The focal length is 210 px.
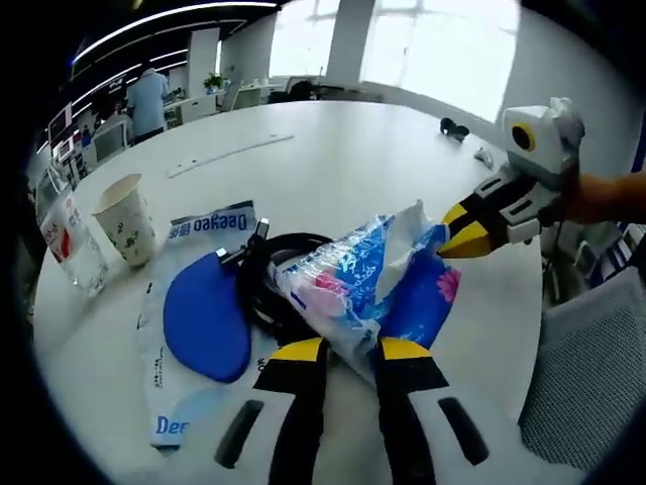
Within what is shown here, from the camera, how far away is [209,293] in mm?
137

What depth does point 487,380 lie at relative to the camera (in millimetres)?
126

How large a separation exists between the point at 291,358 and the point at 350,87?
2963 millimetres

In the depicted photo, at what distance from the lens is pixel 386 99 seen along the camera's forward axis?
6.764ft

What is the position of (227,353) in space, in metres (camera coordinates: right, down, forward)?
(-0.076, 0.068, 0.112)

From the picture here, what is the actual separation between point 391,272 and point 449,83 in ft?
8.124

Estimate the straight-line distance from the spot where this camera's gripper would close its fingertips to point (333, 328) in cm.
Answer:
2.0

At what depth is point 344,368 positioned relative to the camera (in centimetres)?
13.1

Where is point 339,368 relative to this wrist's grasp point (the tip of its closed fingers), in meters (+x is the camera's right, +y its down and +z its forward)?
(-0.001, 0.031, 0.006)

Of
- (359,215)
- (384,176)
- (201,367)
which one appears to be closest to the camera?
(201,367)

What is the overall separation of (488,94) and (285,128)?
2.157 metres

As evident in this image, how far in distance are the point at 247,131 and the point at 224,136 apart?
0.212 feet

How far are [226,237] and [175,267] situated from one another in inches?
2.36

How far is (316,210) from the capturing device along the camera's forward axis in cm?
24.8

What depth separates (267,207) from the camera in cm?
24.1

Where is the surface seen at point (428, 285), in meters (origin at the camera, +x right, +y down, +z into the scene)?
(0.062, 0.027, 0.146)

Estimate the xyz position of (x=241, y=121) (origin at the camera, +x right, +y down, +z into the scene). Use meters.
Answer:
(-0.331, -0.411, 0.543)

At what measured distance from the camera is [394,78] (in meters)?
1.866

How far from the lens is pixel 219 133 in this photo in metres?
0.448

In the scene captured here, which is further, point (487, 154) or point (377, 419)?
point (487, 154)

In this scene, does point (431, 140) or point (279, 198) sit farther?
point (431, 140)

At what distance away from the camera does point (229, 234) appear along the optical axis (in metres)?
0.187

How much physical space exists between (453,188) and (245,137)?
474 mm

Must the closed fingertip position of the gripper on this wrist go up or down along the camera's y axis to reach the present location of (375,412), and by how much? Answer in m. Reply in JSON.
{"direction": "down", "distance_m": 0.057}

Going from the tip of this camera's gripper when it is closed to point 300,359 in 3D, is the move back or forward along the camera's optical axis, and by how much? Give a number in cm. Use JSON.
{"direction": "back", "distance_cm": 3.3}

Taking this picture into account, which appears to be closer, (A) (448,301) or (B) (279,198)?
(A) (448,301)

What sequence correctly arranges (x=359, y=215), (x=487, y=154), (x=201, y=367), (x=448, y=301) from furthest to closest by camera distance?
1. (x=487, y=154)
2. (x=359, y=215)
3. (x=448, y=301)
4. (x=201, y=367)
